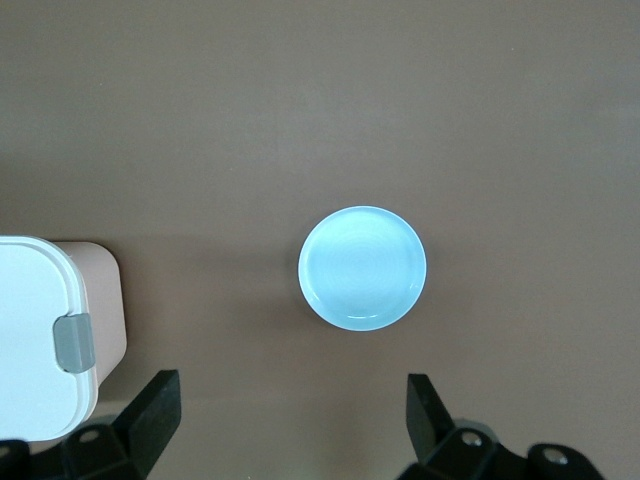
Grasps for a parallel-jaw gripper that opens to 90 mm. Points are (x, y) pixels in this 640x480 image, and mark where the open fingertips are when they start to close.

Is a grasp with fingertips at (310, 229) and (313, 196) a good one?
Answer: No

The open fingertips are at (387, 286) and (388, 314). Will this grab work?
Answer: No

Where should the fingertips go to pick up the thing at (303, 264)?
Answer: [[368, 335], [369, 307]]

